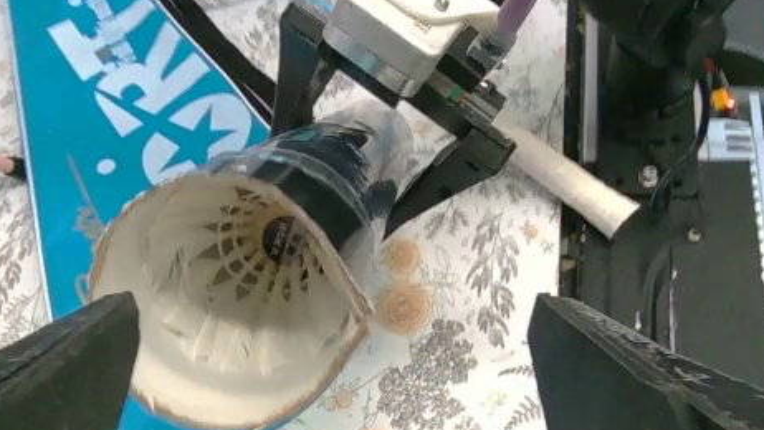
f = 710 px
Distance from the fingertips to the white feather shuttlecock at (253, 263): 0.050m.
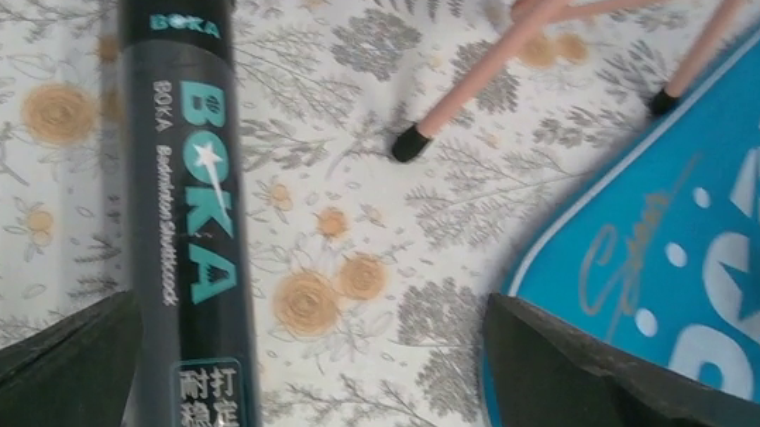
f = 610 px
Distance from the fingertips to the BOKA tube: 0.152m.
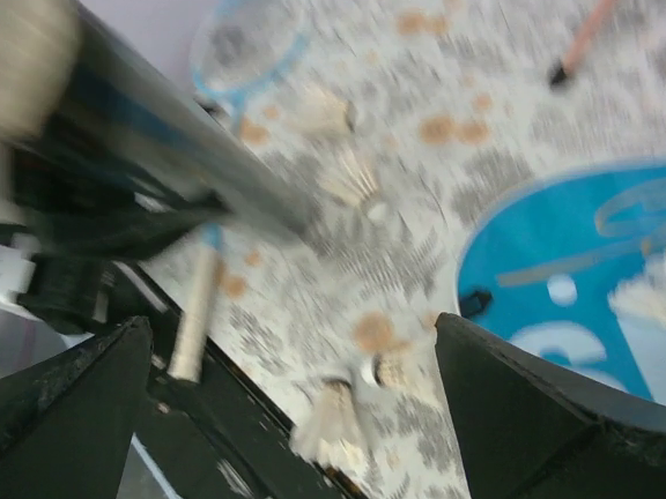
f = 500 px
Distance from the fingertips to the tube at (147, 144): 0.131m.
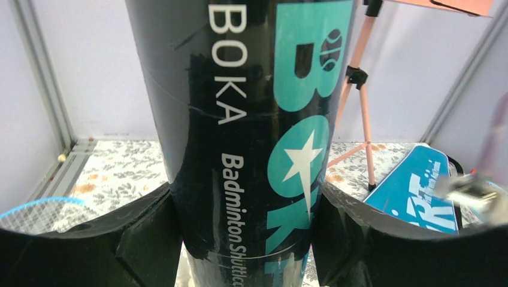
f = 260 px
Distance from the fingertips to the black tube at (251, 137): 0.081m.
